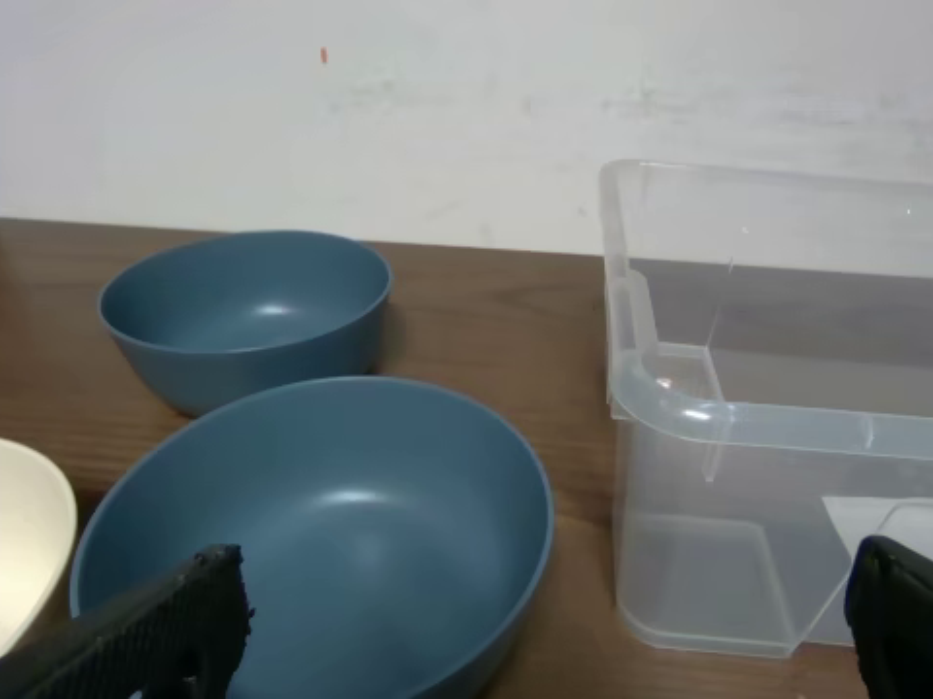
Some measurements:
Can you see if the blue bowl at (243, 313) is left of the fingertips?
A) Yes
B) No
A
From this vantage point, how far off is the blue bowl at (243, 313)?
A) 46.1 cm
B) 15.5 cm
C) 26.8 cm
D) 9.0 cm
A
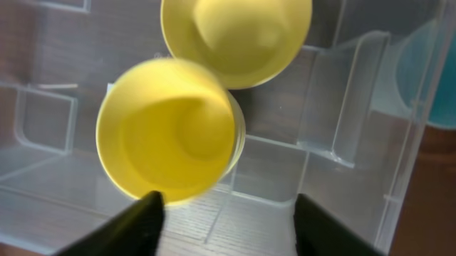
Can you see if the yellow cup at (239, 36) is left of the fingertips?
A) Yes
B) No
B
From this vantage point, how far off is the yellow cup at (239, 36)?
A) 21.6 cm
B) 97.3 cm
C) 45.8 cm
A
